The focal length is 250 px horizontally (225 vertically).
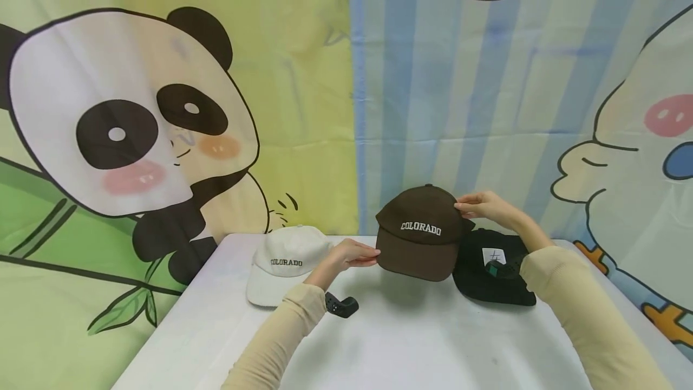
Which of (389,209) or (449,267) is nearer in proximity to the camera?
(449,267)

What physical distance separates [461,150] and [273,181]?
472 mm

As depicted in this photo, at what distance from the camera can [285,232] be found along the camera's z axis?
622 millimetres

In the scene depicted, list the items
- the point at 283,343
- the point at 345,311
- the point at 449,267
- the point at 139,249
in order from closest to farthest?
the point at 283,343, the point at 345,311, the point at 449,267, the point at 139,249

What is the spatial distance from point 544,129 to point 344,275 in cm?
59.4

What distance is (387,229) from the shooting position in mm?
542

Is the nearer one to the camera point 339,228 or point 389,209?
point 389,209

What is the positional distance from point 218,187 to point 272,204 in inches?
5.88

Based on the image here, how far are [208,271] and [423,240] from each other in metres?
0.55

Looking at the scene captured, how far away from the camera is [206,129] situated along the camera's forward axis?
0.60 m

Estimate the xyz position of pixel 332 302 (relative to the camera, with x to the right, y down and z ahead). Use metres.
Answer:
(-0.026, 0.185, 0.394)

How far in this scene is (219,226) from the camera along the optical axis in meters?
0.77

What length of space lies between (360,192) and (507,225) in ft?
1.11

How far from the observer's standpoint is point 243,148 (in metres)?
0.61

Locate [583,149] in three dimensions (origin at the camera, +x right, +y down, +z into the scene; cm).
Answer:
(53.5, -11.8, 57.9)

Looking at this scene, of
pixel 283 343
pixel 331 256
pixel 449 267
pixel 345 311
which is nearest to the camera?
pixel 283 343

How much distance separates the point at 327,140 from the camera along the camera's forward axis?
593 millimetres

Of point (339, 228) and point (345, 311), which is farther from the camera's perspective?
point (339, 228)

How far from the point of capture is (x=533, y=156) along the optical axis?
1.968 ft

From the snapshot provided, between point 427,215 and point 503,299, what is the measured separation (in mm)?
284

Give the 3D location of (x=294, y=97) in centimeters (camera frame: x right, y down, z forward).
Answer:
(-11.6, -23.1, 53.7)

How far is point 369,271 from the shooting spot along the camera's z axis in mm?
640

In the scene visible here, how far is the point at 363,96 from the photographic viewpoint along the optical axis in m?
0.53
